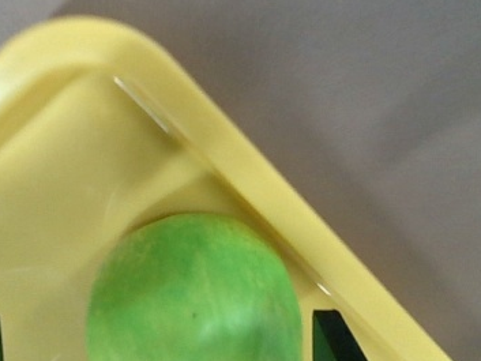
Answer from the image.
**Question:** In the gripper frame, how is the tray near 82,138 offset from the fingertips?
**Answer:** 1.2 in left, then 2.1 in up, then 1.7 in forward

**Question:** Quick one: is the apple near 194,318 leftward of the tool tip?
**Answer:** no

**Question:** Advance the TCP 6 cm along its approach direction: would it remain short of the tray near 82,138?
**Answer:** no

